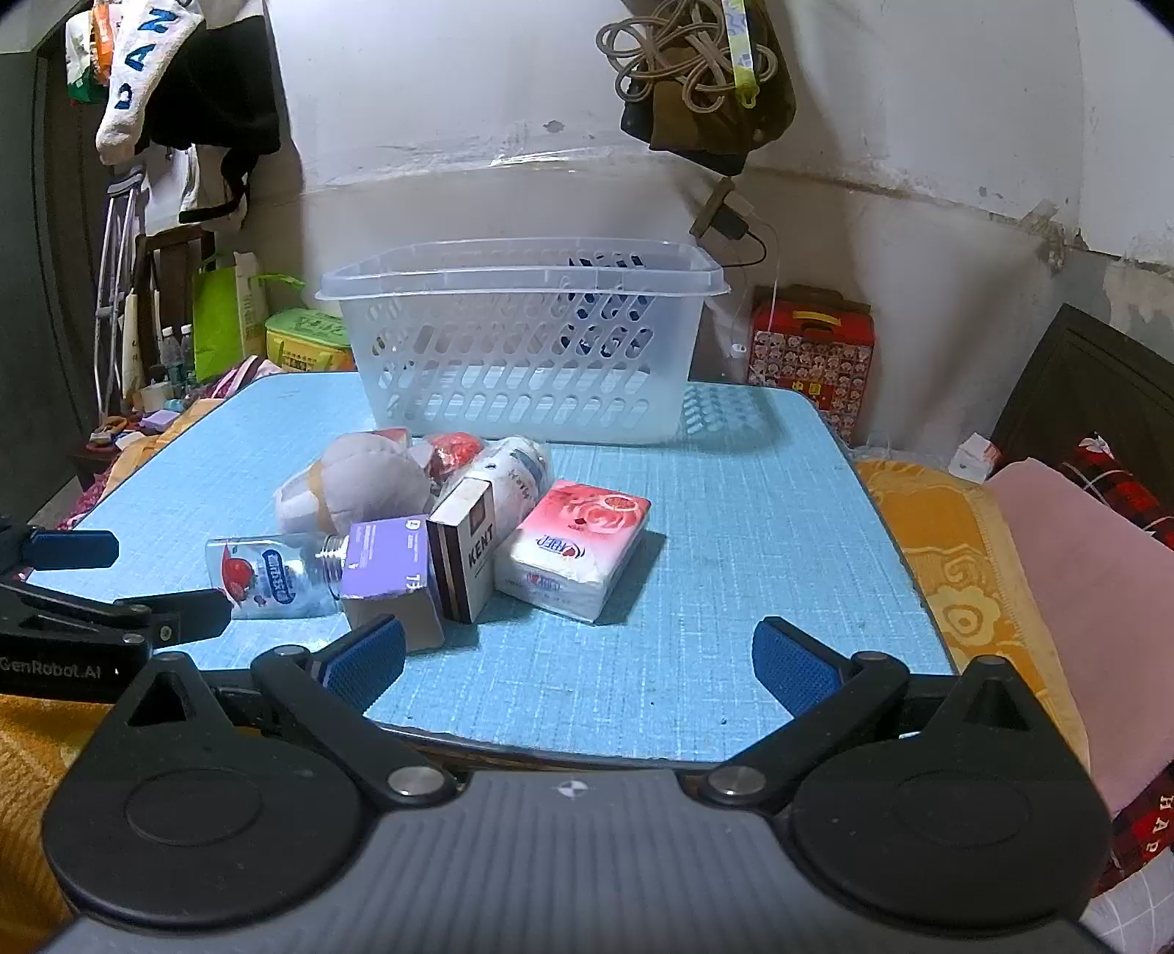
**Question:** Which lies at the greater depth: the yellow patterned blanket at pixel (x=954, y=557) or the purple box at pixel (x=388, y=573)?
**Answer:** The yellow patterned blanket

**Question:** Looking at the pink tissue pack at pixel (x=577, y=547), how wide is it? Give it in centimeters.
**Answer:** 5.4cm

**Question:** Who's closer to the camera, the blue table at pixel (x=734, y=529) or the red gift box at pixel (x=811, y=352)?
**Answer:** The blue table

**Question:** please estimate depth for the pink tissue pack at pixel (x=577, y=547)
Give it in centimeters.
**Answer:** 25.0cm

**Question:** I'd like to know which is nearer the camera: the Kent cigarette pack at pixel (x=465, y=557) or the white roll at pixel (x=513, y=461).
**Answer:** The Kent cigarette pack

